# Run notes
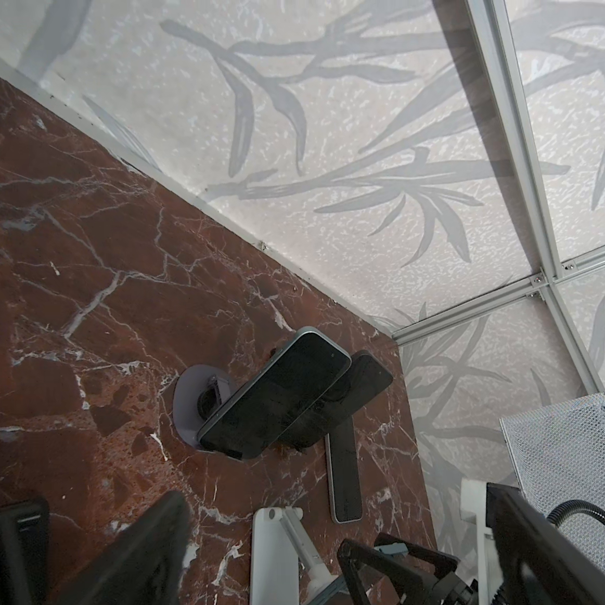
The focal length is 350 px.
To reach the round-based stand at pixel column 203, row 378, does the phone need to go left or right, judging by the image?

Left

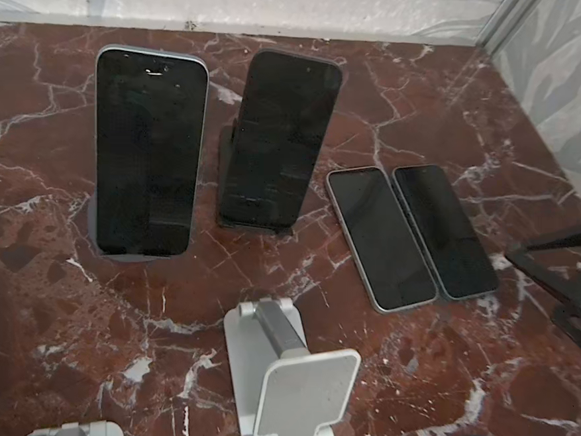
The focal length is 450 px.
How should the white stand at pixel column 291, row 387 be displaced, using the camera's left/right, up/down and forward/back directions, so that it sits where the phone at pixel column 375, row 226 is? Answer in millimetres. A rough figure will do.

98 millimeters right; 88 millimeters up; 172 millimeters forward

